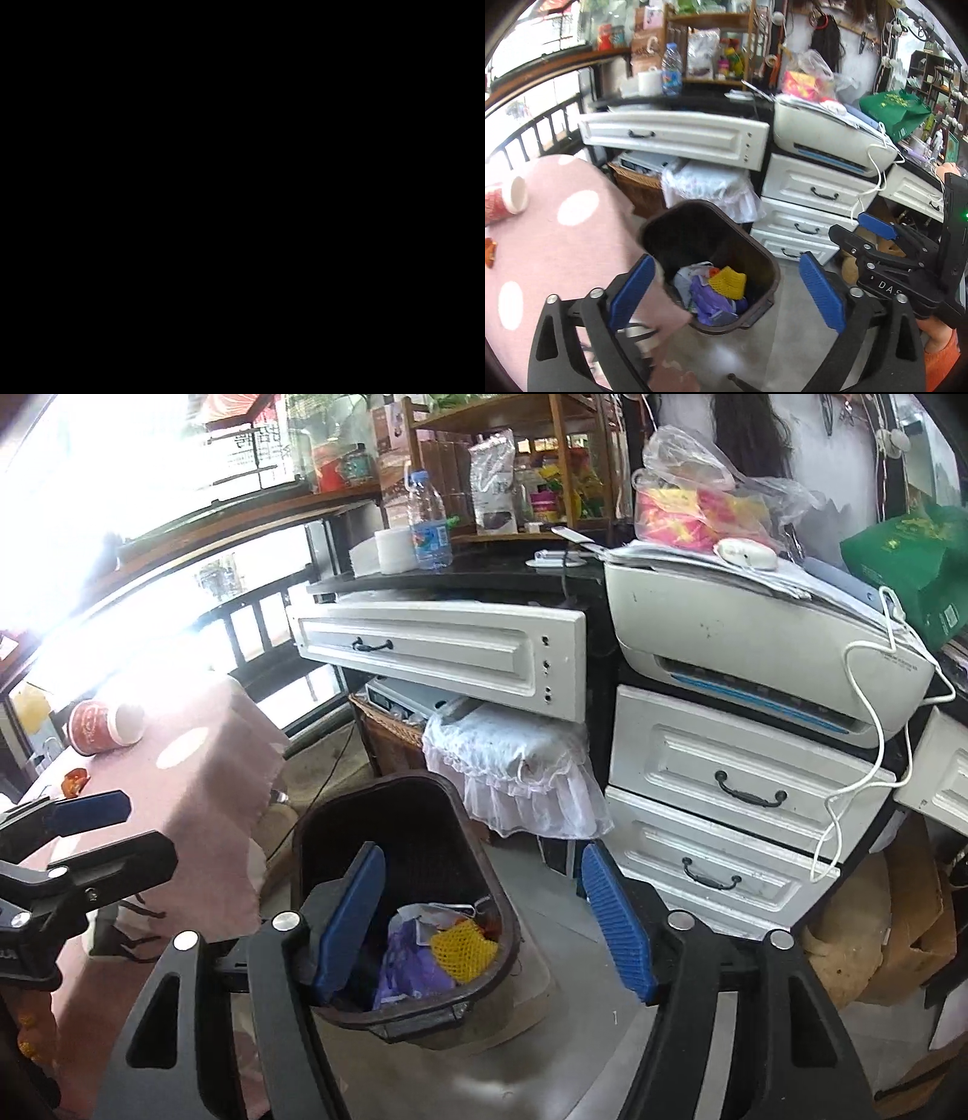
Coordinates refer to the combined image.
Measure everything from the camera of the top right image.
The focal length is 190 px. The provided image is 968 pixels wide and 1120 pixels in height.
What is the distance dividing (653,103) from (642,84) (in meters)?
0.11

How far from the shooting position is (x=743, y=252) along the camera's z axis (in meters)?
0.42

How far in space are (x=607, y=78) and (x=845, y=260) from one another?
187.5 cm

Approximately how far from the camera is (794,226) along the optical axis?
0.71 meters

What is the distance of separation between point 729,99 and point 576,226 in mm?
515

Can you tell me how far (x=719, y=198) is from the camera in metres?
0.66

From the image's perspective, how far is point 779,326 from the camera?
2.248 ft

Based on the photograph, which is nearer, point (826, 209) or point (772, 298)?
point (772, 298)

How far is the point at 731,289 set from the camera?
1.499ft

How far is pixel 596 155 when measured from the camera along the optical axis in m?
1.22

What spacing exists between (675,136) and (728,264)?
1.344ft

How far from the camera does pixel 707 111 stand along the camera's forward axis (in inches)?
20.11

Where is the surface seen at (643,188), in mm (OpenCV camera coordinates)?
(-423, -71, 858)

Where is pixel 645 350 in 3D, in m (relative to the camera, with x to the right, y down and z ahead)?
(-0.064, 0.116, 0.099)

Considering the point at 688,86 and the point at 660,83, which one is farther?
the point at 688,86

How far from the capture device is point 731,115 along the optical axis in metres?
0.49

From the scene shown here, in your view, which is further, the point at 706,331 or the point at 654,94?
the point at 654,94
